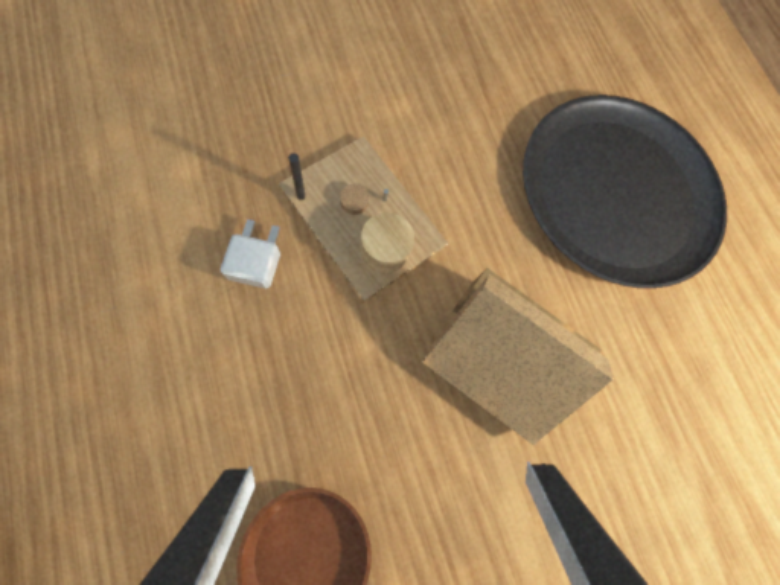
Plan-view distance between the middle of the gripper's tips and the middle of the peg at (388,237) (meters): 0.154
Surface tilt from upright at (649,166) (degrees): 90
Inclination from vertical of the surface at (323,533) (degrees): 90
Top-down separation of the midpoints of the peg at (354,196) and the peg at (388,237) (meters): 0.054
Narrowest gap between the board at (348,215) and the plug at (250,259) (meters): 0.023
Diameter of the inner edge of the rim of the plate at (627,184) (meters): 0.208
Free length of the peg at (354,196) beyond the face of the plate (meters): 0.009
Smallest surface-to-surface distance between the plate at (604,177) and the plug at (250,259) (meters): 0.233
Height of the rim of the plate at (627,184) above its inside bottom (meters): 0.013
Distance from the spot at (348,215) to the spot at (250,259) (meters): 0.095
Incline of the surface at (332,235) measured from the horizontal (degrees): 0
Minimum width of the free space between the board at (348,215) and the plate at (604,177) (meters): 0.088
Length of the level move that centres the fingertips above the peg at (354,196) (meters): 0.198
